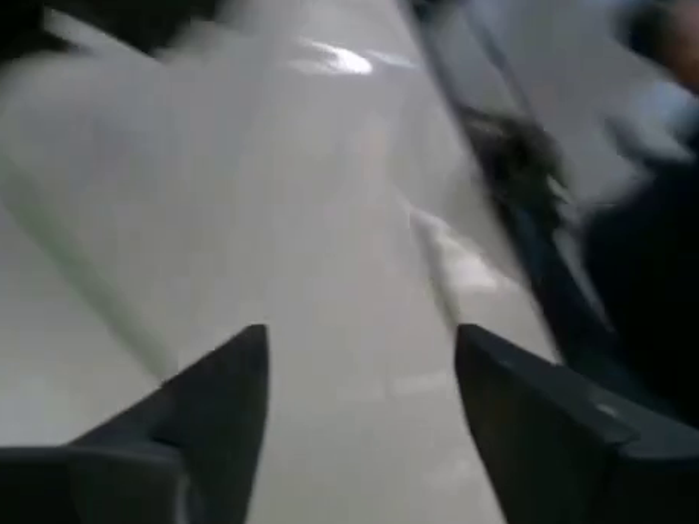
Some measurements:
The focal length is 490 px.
The range from the camera to the spot at pixel (372, 504) is 22.7 cm.
The camera is separated from the spot at pixel (89, 274) by 21.6 cm.
The spot at pixel (252, 504) lies at roughly 20.2 cm from the camera.
Taking depth into account, the spot at pixel (282, 221) and the spot at pixel (335, 360) are 8.6 cm apart.
The estimated depth of the spot at pixel (277, 174) from the camera is 30.4 cm.
The real-world distance between the spot at pixel (185, 215) and the spot at pixel (252, 504) is approximately 14.5 cm.
The spot at pixel (185, 215) appears at a camera distance of 25.6 cm.
Relative to the camera, the spot at pixel (335, 360) sits at a depth of 25.7 cm.
